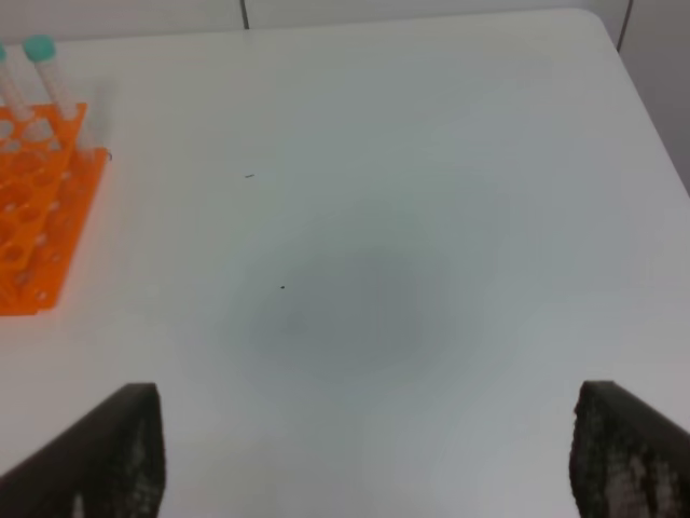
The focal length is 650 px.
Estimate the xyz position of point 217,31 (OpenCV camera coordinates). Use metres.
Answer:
(-0.128, -0.237, 0.668)

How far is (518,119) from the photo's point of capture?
546 millimetres

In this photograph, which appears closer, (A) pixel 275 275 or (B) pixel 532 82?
(A) pixel 275 275

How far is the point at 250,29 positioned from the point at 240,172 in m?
0.217

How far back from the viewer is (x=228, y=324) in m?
0.428

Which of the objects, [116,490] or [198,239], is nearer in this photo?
[116,490]

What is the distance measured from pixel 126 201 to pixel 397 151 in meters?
0.219

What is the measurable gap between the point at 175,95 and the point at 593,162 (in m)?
0.368

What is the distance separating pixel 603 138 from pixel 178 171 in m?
0.343

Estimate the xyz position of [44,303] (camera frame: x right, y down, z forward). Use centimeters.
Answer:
(-20.1, 2.7, 44.3)

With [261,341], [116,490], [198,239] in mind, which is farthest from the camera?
[198,239]

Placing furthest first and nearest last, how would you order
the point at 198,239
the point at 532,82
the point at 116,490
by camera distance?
the point at 532,82, the point at 198,239, the point at 116,490

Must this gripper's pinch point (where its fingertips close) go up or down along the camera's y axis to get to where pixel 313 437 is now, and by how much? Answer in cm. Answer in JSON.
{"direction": "down", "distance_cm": 6.9}

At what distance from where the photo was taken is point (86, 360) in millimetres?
417

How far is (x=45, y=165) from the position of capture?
1.536 ft

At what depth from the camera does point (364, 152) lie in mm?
532

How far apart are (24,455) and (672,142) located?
74.3cm

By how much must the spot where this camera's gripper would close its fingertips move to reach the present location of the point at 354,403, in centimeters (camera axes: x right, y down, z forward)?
(0.2, 5.2, 26.5)

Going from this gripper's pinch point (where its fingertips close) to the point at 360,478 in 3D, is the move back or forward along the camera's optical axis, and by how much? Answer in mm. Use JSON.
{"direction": "forward", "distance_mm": 235}

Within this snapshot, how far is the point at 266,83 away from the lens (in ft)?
1.981

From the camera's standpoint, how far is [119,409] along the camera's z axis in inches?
4.10

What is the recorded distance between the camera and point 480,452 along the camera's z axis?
36.1cm

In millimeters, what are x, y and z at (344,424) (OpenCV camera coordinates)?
(1, 93, 377)

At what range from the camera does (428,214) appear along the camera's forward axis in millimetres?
482

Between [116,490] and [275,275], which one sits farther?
[275,275]

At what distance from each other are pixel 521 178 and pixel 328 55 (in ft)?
0.782

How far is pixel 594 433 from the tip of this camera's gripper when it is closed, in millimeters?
39
